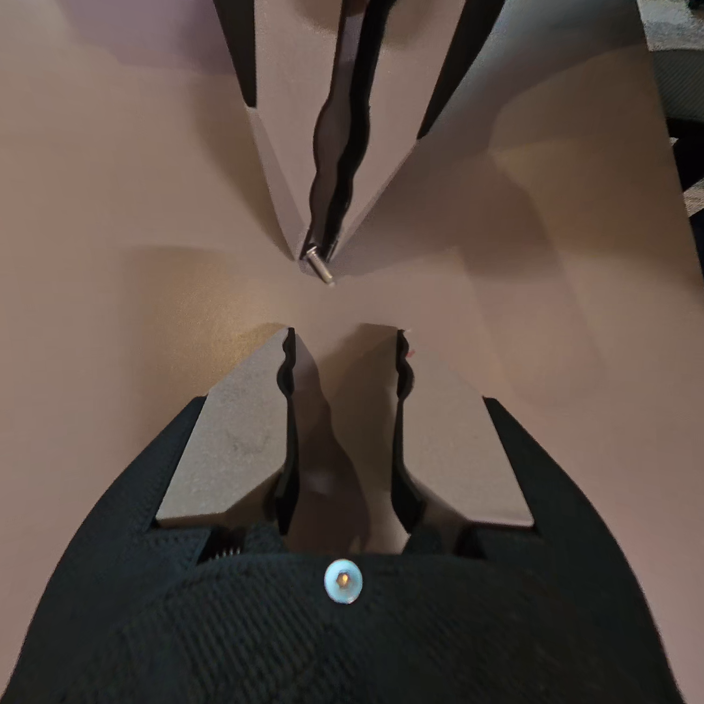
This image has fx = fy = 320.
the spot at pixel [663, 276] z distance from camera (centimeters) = 17.3
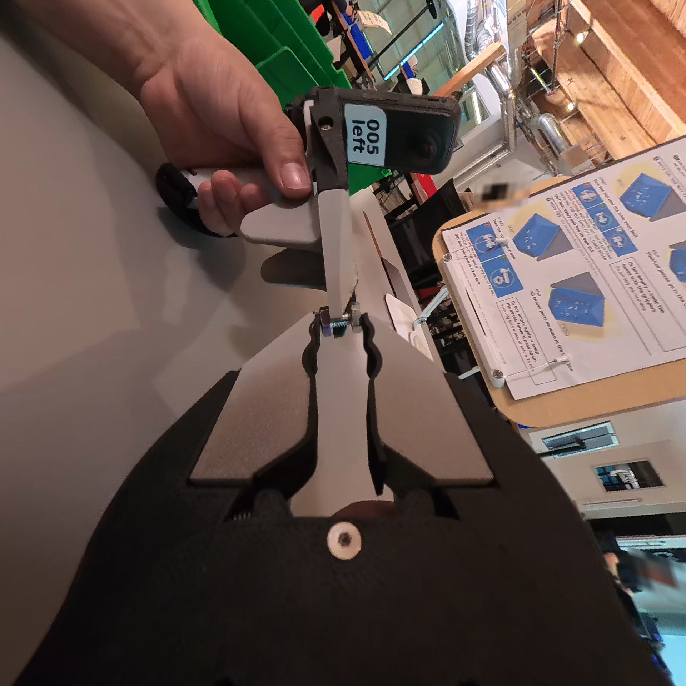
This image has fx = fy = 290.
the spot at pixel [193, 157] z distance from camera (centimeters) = 19.1
